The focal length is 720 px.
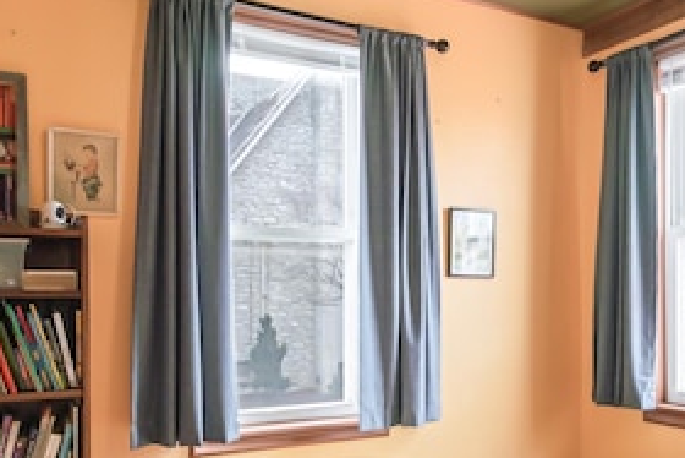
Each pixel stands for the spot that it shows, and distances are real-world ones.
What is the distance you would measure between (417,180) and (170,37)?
3.87 ft

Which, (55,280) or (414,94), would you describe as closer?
(55,280)

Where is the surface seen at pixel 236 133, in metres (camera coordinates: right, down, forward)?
(-0.44, -0.38, 3.08)

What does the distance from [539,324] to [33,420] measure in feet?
8.05

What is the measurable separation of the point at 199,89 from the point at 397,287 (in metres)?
1.15

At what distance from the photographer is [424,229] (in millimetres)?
3231

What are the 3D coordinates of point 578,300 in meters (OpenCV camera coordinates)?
(1.28, 0.39, 3.83)

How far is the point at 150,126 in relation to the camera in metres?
2.75

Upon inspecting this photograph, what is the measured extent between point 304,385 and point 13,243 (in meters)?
1.35

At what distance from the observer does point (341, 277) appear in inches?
128

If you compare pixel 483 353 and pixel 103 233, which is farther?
pixel 483 353

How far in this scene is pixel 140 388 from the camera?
2604 millimetres

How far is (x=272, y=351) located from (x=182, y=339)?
0.53m

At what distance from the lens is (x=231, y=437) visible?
2.68 metres

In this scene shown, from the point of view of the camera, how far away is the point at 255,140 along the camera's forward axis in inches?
123

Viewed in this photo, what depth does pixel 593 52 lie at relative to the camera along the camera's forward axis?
3.89 metres

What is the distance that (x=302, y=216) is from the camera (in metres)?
3.18

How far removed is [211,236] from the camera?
2.78m

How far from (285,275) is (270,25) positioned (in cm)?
103

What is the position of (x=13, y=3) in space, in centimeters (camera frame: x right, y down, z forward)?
(-115, -77, 267)
